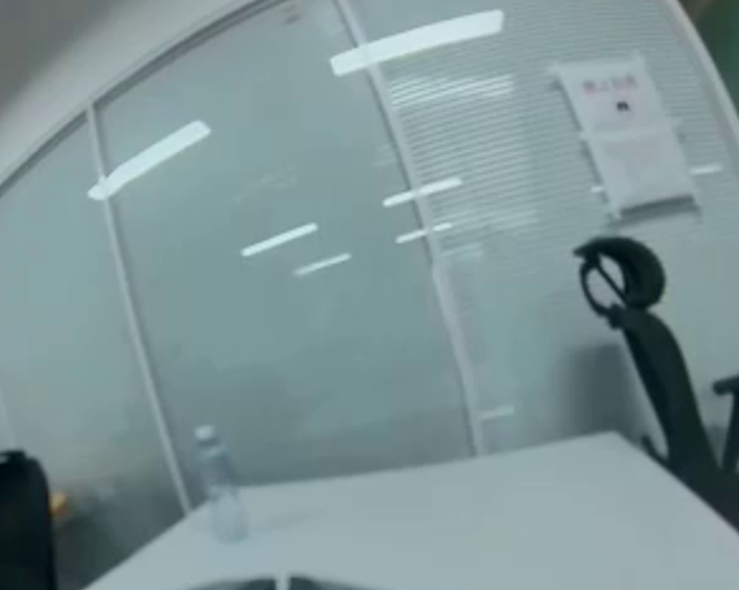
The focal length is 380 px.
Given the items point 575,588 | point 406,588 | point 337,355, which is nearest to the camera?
point 575,588

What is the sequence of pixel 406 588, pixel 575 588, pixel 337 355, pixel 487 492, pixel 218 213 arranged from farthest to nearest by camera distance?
pixel 218 213 → pixel 337 355 → pixel 487 492 → pixel 406 588 → pixel 575 588

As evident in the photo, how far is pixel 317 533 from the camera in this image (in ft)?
1.899

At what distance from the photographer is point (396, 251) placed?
3.809ft

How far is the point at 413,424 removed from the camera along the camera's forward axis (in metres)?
1.108

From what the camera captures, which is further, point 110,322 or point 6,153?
point 6,153

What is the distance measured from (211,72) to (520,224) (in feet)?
3.854

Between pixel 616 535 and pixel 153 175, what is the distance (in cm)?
163.5

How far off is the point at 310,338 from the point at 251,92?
34.60 inches

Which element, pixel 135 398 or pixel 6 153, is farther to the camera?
pixel 6 153

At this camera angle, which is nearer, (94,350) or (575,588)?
(575,588)

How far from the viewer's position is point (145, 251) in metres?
1.288

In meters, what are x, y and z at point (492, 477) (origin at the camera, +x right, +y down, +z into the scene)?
(0.252, 0.339, 0.685)

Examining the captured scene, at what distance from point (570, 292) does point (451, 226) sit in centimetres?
38.2

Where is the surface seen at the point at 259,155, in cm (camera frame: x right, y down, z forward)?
(-34.6, -47.5, 124.9)

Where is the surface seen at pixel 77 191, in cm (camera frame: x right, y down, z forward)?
(-120.8, -52.4, 136.8)

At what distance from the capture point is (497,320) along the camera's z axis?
3.629ft

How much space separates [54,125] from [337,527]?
6.726 ft

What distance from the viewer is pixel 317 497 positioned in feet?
2.467

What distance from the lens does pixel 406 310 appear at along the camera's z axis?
114.2 centimetres

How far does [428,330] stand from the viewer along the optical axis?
3.702 feet

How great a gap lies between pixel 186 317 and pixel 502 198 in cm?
108.2

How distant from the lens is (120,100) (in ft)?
4.490
